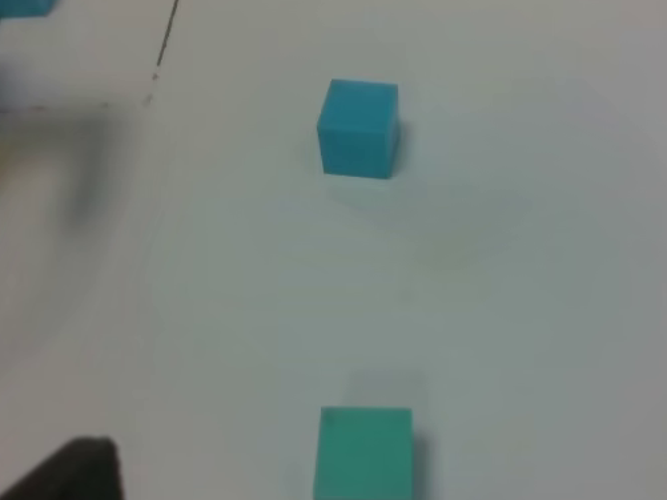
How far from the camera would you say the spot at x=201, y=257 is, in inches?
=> The depth is 16.7 inches.
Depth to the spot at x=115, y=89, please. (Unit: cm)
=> The camera is 50.9 centimeters from the spot at x=115, y=89.
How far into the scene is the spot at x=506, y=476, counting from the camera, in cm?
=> It's about 34.3 centimeters away.
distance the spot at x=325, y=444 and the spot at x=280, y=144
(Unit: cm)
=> approx 21.1 centimeters
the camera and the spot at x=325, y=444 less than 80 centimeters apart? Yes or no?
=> yes
